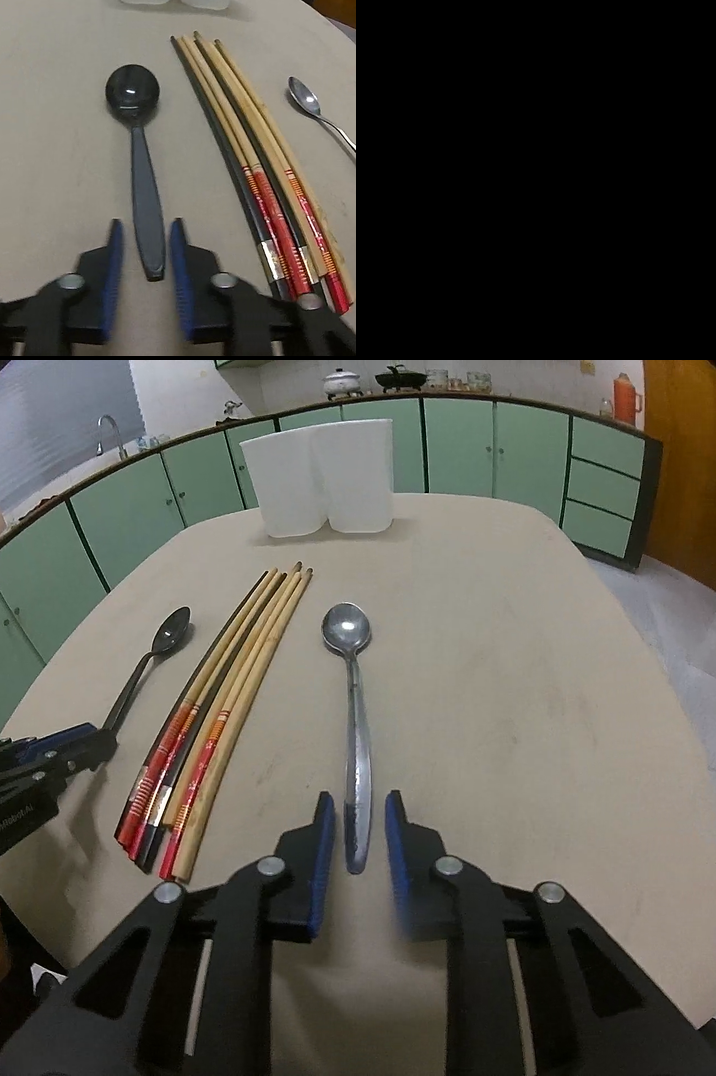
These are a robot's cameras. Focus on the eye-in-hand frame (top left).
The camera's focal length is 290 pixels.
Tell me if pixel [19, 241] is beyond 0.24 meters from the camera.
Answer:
No.
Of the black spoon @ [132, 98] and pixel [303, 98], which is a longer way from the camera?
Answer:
pixel [303, 98]
